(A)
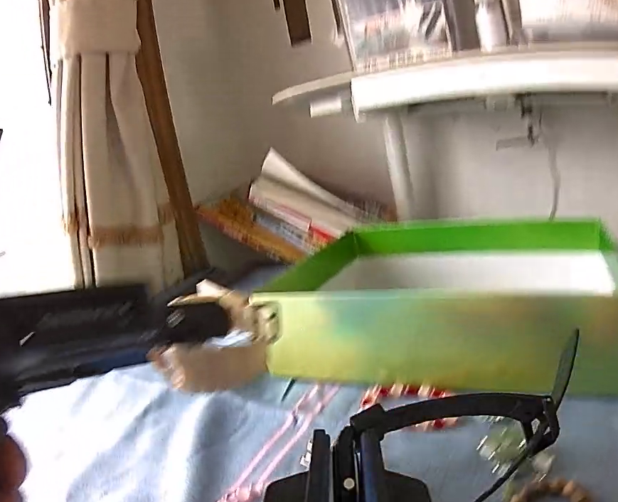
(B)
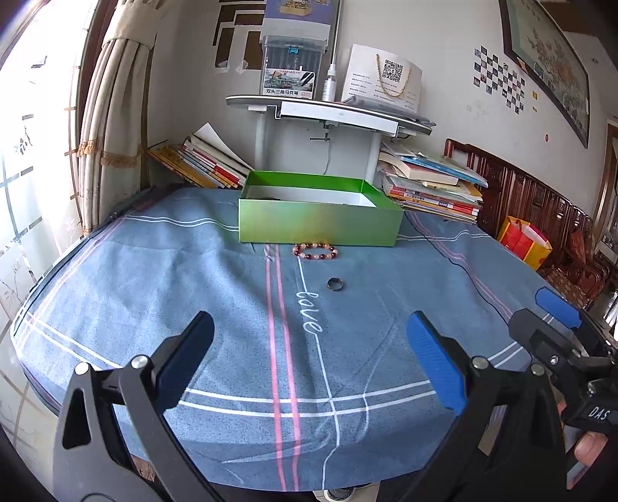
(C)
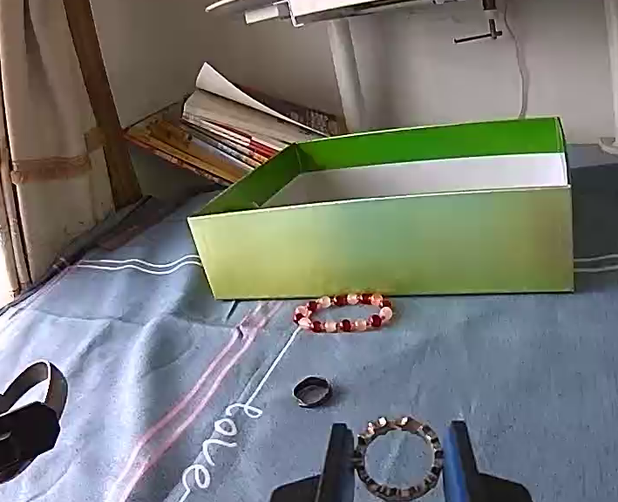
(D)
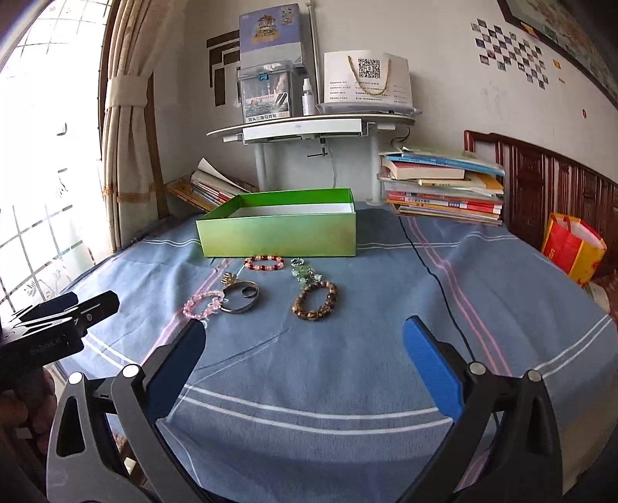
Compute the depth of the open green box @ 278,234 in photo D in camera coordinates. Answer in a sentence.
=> Measured from the camera, the open green box @ 278,234 in photo D is 37.7 cm away.
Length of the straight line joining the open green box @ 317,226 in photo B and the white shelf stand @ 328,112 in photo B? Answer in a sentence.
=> As the crow flies, the open green box @ 317,226 in photo B to the white shelf stand @ 328,112 in photo B is 23.2 cm.
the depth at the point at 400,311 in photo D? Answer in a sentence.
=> The point at 400,311 in photo D is at a depth of 24.7 cm.
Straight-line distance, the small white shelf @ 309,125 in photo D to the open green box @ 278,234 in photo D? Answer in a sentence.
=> The distance of the small white shelf @ 309,125 in photo D from the open green box @ 278,234 in photo D is about 22.7 cm.
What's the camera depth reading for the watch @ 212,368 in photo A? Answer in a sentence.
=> In camera coordinates, the watch @ 212,368 in photo A has a depth of 19.7 cm.
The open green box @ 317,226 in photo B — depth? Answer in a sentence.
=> The open green box @ 317,226 in photo B lies at roughly 37.3 cm from the camera.
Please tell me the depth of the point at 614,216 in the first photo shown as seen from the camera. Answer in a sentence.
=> From the lens, the point at 614,216 in the first photo shown is about 52.7 cm away.
